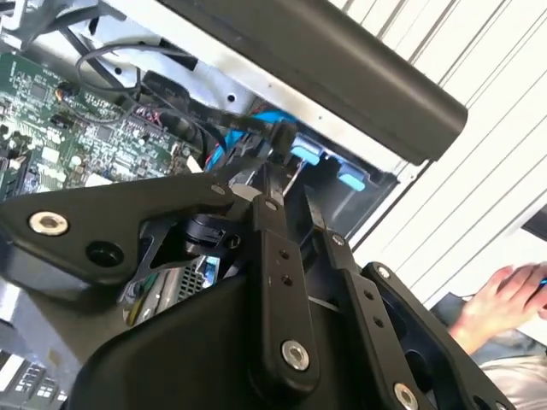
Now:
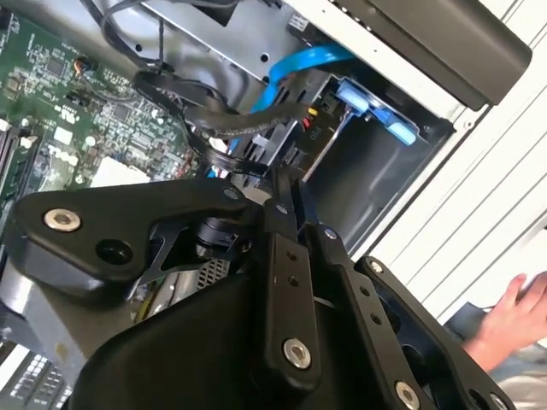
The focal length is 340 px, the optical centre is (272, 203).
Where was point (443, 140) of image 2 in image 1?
[390, 187]
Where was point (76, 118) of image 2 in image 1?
[61, 138]
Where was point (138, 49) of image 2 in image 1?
[118, 72]
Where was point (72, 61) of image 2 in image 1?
[54, 87]
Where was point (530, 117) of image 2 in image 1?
[503, 130]
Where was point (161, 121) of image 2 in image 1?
[142, 141]
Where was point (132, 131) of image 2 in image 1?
[116, 149]
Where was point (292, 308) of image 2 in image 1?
on the gripper
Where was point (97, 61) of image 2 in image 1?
[78, 86]
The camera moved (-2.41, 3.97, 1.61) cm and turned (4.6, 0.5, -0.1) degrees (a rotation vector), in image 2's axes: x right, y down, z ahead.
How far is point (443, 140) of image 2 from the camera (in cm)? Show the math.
In image 1: (390, 187)
Lens distortion: small
Without the rotation = (390, 187) rotated by (-4.6, -0.5, 0.1) degrees = (387, 215)
Shift in y = 215 - 140 = 75 px
Pixels from centre = 215 - 203 = 12 px
Depth = (focal length × move down - pixels from centre × move ahead) / shift = (340 × 3.97 - 12 × 1.61) / 75 = (1349.8 - 19.32) / 75 = 1330.48 / 75 = 17.7 cm
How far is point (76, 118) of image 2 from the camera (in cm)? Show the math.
In image 1: (61, 138)
Lens distortion: small
Without the rotation = (61, 138) rotated by (-4.6, -0.5, 0.1) degrees = (60, 165)
Shift in y = 165 - 118 = 47 px
Pixels from centre = 165 - 203 = -38 px
Depth = (focal length × move down - pixels from centre × move ahead) / shift = (340 × 3.97 - (-38) × 1.61) / 47 = (1349.8 - (-61.18)) / 47 = 1410.98 / 47 = 30.0 cm
